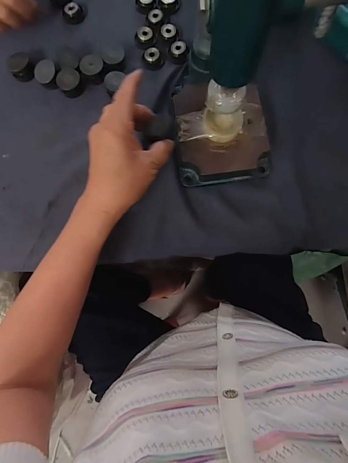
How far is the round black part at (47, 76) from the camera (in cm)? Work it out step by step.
Edges: (47, 58), (47, 88)
Actual size ≈ 4.2 cm
Apparent size = 88 − 58 = 30 px
Focal length ≈ 280 px
Distance = focal length × actual size ÷ apparent size = 280 × 4.2 ÷ 30 = 39.2 cm
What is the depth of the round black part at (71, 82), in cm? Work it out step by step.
Edges: (69, 67), (69, 97)
Actual size ≈ 4.3 cm
Apparent size = 97 − 67 = 30 px
Distance = focal length × actual size ÷ apparent size = 280 × 4.3 ÷ 30 = 40.1 cm
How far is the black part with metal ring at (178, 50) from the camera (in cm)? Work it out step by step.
Edges: (178, 40), (178, 64)
Actual size ≈ 3.4 cm
Apparent size = 64 − 40 = 24 px
Distance = focal length × actual size ÷ apparent size = 280 × 3.4 ÷ 24 = 39.7 cm
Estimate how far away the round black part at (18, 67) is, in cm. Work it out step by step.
Edges: (20, 52), (20, 81)
Actual size ≈ 4.2 cm
Apparent size = 81 − 52 = 29 px
Distance = focal length × actual size ÷ apparent size = 280 × 4.2 ÷ 29 = 40.6 cm
